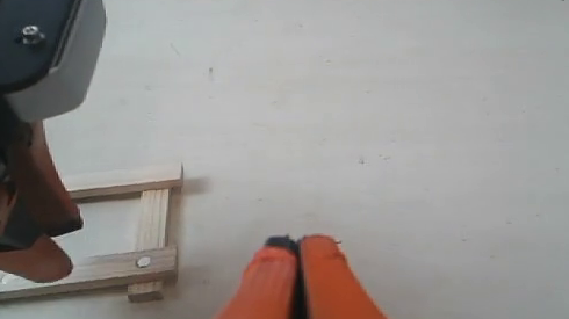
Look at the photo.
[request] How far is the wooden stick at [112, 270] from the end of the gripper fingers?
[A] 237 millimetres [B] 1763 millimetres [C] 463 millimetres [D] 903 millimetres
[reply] [A]
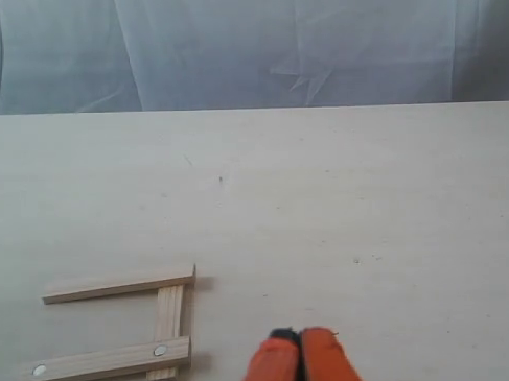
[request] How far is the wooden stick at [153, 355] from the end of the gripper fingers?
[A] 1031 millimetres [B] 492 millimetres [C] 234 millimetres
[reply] [C]
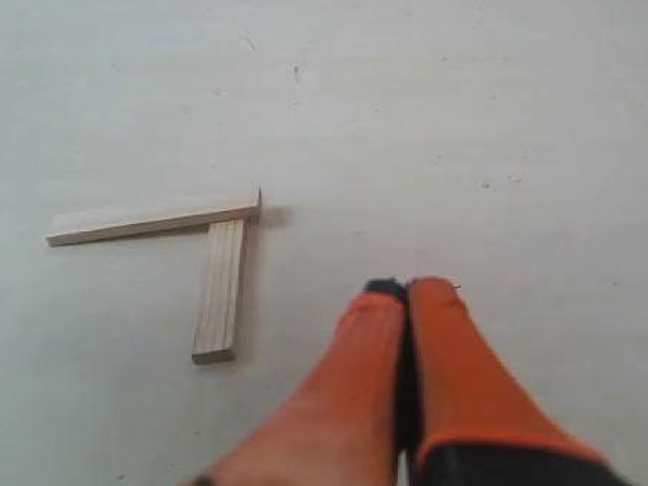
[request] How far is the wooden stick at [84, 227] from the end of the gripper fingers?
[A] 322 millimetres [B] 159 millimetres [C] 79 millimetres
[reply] [A]
